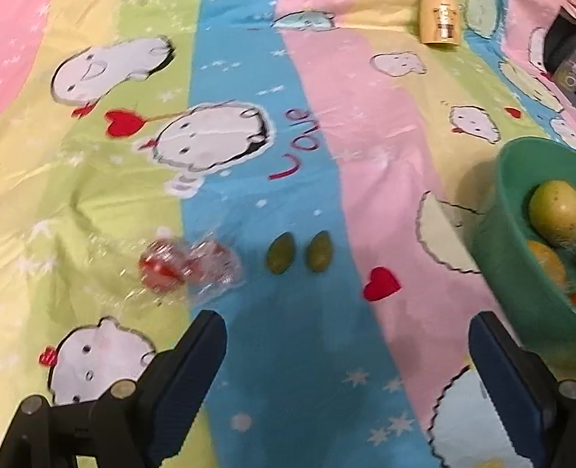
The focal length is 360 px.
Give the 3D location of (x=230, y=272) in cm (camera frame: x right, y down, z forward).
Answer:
(-3.5, 2.3, 21.4)

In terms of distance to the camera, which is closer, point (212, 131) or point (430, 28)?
point (212, 131)

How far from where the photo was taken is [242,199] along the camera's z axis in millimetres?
252

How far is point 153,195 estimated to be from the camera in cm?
24.0

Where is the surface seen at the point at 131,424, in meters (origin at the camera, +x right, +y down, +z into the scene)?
(-0.038, 0.044, 0.070)

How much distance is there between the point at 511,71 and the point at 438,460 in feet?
2.137

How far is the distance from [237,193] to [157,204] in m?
0.058

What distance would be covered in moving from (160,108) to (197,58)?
11.1 cm

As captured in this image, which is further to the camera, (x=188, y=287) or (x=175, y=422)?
(x=188, y=287)

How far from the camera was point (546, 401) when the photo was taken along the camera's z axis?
60mm

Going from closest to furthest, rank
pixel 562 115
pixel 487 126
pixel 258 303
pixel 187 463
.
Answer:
pixel 187 463
pixel 258 303
pixel 487 126
pixel 562 115

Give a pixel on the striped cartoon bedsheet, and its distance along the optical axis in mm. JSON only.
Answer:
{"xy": [245, 165], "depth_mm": 266}

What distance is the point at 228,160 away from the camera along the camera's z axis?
0.269 meters

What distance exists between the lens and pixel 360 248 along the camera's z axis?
254 mm

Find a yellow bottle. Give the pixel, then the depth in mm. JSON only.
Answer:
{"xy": [440, 6], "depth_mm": 442}

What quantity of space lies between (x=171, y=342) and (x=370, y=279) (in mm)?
138

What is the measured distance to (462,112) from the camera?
14.91 inches

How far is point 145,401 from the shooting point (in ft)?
0.250

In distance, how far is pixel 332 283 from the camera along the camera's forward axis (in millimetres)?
240
